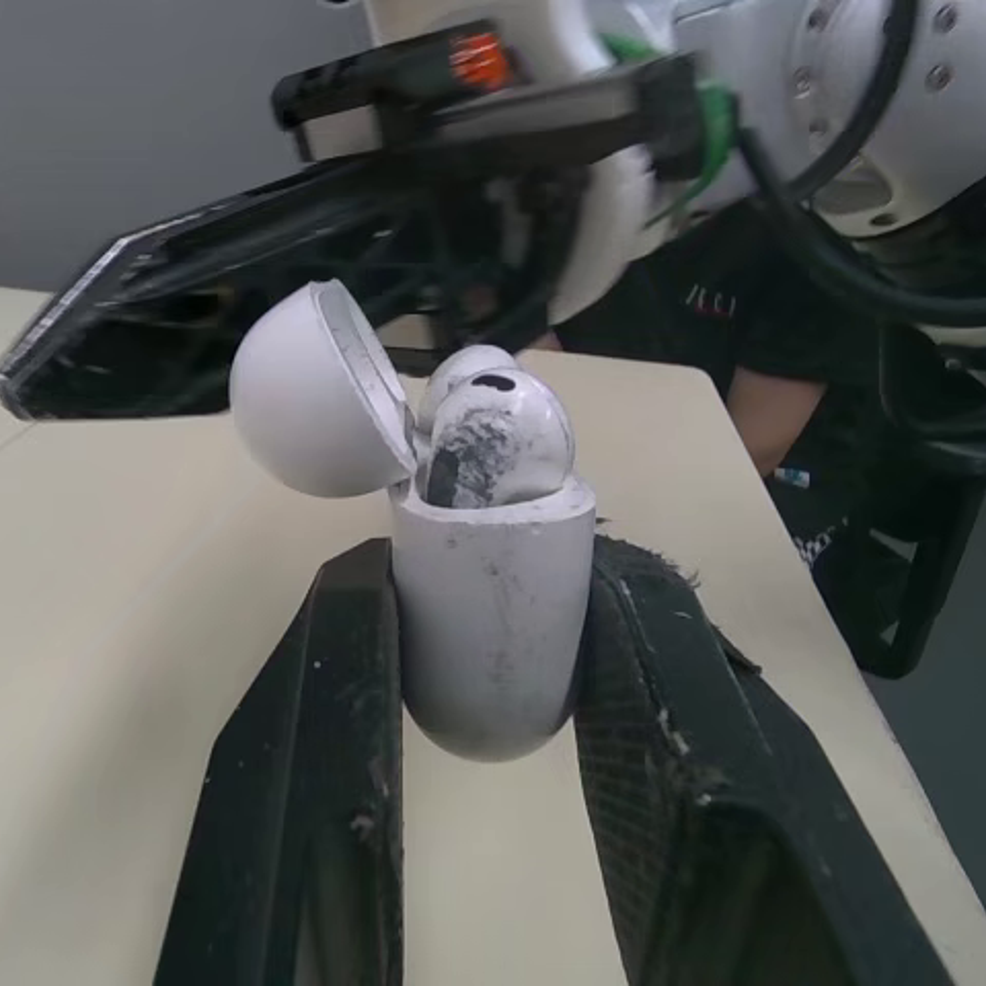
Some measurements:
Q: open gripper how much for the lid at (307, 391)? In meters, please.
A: approximately 0.017 meters
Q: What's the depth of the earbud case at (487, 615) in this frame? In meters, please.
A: approximately 0.075 meters
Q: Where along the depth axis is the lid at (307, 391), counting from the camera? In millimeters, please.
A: approximately 77 millimeters
